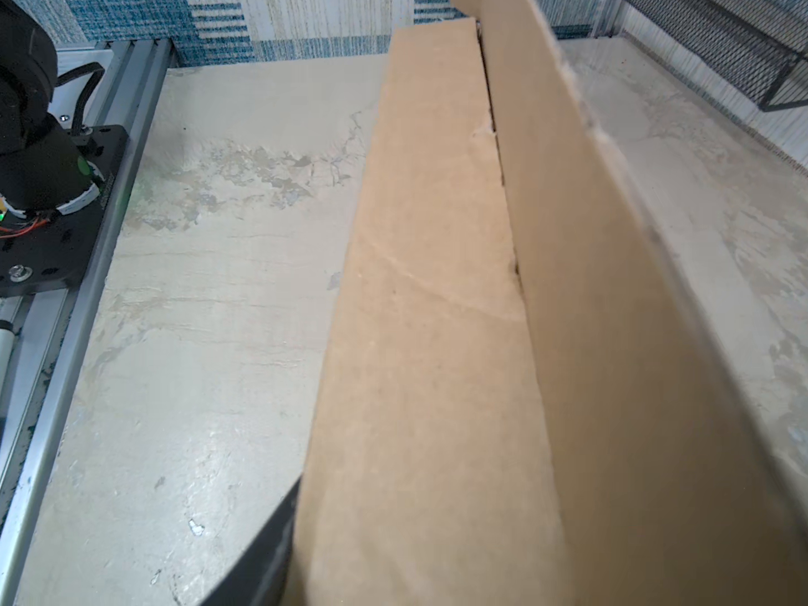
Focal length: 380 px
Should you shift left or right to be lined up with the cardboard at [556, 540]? Right.
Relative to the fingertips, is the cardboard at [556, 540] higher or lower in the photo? Lower.
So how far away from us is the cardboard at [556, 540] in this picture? Approx. 0.063 metres.
